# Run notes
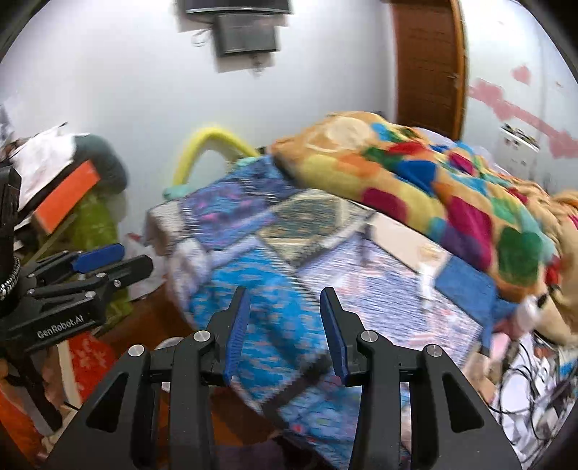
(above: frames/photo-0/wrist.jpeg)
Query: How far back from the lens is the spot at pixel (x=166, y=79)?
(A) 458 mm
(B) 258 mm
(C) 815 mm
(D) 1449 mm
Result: C
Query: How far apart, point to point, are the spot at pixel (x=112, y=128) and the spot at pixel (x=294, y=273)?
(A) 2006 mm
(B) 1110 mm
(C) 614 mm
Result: B
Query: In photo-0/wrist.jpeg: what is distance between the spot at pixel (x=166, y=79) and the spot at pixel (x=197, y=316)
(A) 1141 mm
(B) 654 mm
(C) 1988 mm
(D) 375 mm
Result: A
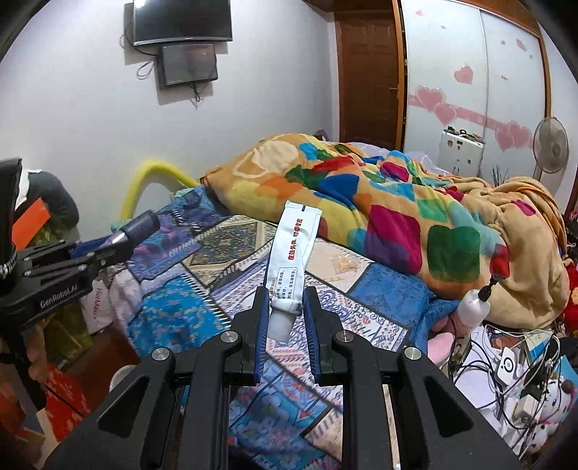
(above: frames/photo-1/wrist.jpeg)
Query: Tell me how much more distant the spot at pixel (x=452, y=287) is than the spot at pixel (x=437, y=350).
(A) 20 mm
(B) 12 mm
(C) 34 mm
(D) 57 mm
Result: D
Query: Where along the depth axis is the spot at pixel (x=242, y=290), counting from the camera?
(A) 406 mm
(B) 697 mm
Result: A
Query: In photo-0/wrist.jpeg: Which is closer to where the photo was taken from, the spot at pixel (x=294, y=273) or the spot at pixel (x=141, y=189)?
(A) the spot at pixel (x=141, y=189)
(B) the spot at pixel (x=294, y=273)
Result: B
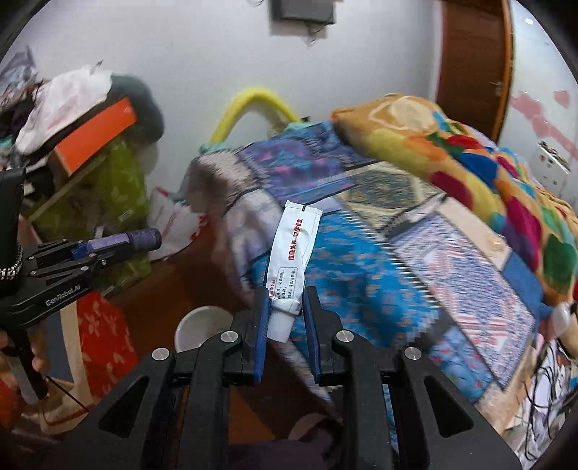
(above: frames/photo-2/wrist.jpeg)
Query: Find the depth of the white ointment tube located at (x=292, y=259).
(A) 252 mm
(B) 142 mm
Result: B
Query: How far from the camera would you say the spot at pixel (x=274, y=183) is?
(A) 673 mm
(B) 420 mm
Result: B
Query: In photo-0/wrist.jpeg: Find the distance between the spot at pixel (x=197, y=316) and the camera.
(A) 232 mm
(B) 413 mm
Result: B
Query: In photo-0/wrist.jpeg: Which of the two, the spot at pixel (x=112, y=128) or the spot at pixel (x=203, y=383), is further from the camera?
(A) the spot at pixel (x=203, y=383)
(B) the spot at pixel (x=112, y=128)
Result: B
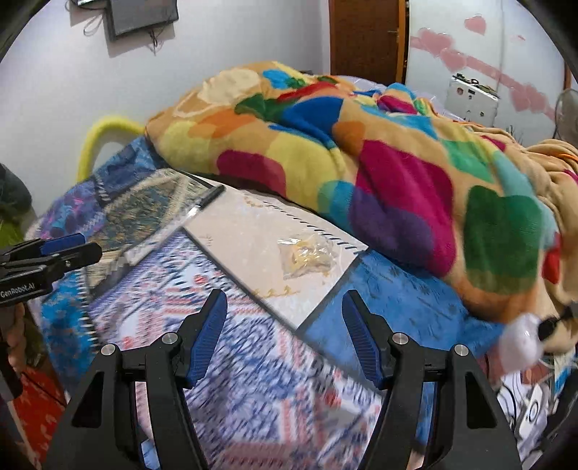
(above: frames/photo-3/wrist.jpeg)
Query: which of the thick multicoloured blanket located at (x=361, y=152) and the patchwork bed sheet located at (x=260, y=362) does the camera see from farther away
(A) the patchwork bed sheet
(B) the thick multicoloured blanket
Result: B
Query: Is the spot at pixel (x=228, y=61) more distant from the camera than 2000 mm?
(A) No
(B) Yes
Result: A
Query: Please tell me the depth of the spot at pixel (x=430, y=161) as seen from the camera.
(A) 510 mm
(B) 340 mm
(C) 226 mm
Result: C
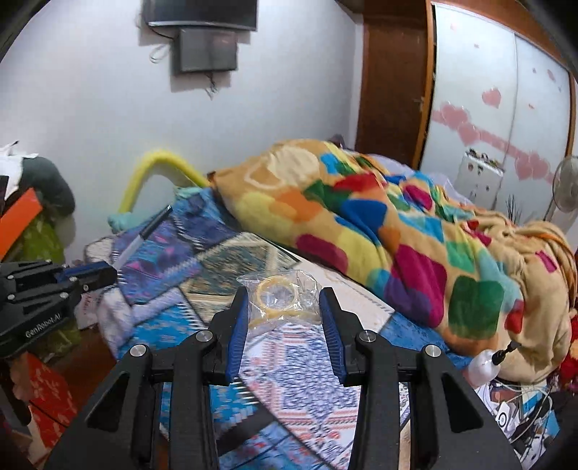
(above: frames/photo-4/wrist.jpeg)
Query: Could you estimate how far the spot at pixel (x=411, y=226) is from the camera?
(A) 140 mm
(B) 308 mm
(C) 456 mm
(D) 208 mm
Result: C
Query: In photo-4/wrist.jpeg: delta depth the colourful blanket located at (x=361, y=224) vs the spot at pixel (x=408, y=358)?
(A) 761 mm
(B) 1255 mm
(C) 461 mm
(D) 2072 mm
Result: C
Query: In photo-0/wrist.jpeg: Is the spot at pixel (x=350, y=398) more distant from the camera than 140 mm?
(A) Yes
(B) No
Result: A
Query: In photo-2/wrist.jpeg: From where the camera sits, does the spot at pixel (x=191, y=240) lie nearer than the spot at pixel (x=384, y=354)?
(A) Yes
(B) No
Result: B
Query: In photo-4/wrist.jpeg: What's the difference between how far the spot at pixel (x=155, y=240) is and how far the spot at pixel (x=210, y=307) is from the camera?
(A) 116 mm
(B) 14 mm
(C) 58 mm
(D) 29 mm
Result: A
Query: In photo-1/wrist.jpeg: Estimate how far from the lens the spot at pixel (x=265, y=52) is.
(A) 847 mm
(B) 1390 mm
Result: B
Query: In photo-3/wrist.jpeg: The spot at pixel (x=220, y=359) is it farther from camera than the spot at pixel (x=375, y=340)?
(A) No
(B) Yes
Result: B
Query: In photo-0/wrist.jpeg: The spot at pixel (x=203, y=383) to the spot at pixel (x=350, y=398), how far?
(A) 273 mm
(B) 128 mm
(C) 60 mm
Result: A
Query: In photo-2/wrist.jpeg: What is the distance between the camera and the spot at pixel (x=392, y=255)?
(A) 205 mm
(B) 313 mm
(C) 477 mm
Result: B
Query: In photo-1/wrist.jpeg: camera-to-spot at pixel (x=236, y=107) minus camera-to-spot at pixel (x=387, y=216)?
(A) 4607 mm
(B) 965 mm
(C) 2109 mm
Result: B
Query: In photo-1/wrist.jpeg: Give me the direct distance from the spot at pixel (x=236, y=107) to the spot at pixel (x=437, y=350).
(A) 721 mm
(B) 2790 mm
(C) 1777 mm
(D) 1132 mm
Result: C
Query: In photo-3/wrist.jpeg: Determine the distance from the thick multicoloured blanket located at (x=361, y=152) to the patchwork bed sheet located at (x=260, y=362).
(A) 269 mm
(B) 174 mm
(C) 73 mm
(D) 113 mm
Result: A
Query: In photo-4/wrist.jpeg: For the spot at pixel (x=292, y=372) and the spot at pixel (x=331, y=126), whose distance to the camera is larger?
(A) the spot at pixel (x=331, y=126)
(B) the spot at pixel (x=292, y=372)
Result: A
